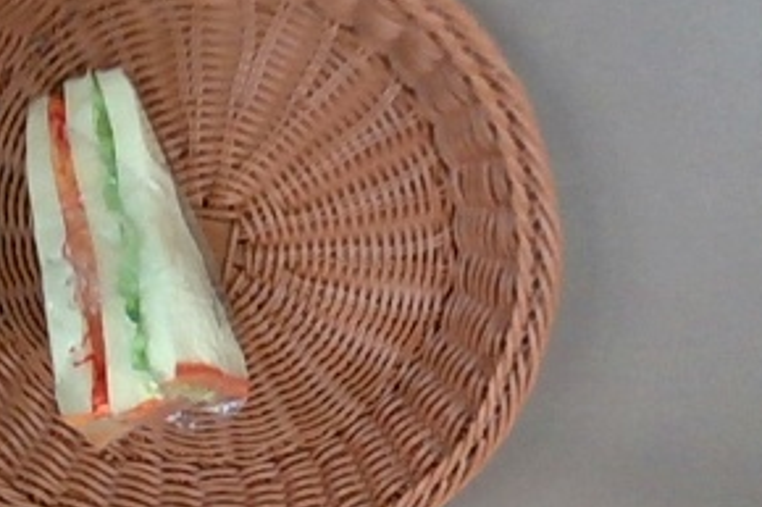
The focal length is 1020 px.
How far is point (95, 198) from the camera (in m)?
0.386
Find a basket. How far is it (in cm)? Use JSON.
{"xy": [387, 253], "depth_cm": 43.2}
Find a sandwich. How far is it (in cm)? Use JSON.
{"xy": [124, 258], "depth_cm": 36.9}
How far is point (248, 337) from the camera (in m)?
0.450
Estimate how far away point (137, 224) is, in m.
0.378
